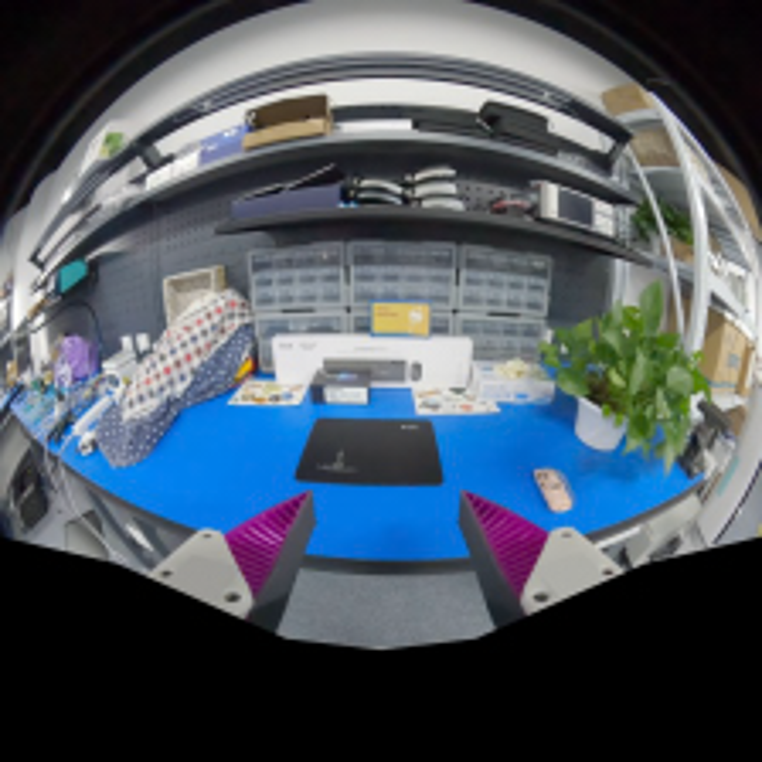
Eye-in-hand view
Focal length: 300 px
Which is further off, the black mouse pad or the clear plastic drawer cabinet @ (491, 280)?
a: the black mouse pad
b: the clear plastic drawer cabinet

b: the clear plastic drawer cabinet

